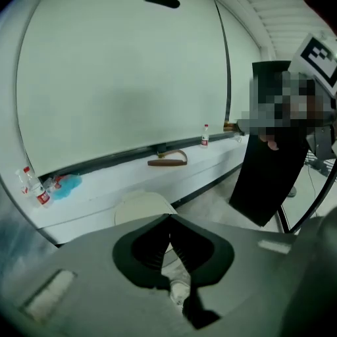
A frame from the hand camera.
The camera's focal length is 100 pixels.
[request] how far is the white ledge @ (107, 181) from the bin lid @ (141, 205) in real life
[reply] 29.0 centimetres
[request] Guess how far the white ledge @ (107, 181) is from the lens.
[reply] 50.1 centimetres
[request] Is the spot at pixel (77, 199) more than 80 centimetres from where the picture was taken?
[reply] nope
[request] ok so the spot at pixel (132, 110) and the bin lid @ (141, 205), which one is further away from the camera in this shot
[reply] the spot at pixel (132, 110)
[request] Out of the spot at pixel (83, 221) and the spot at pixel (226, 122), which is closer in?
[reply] the spot at pixel (83, 221)
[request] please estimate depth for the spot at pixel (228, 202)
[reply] 78.7 centimetres
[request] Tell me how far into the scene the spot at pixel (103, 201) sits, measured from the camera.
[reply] 42.5 centimetres
